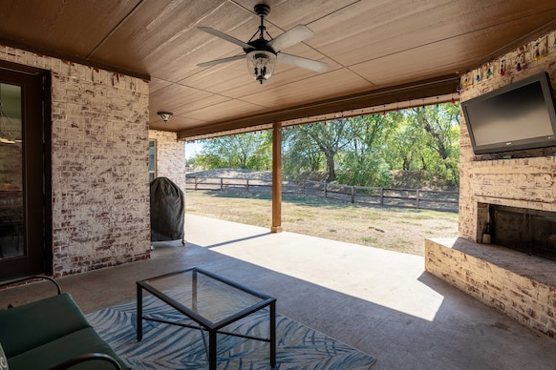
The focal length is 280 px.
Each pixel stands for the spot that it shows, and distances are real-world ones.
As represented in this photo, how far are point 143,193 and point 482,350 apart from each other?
434cm

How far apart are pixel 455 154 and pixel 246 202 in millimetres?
10376

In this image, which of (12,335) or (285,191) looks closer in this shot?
(12,335)

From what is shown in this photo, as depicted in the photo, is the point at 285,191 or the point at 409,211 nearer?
the point at 409,211

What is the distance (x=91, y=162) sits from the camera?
381cm

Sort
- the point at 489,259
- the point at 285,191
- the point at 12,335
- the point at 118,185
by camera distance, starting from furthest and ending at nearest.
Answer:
the point at 285,191 → the point at 118,185 → the point at 489,259 → the point at 12,335

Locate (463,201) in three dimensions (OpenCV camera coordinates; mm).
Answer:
(2488, 222, 3740)

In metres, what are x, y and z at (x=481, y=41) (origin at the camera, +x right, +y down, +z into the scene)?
(2.13, -1.50, 2.89)

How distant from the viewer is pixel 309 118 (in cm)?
577

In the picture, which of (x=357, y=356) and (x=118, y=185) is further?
(x=118, y=185)

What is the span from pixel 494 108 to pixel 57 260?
17.8 ft

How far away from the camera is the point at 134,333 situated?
7.77ft

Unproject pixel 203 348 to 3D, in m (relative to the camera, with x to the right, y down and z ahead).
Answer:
(-0.57, 1.24, 2.18)

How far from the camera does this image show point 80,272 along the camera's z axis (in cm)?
376

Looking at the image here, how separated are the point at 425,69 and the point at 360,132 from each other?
42.9 feet

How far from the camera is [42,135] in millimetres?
3521

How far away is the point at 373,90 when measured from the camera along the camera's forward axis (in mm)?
4531

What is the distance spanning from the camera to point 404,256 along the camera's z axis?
14.5 ft

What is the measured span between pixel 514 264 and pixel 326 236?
3531 millimetres

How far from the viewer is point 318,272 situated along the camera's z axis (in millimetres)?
3846

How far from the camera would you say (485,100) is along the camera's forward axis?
10.2 ft

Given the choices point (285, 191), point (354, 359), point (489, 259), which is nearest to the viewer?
point (354, 359)

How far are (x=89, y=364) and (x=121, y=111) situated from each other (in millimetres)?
3560
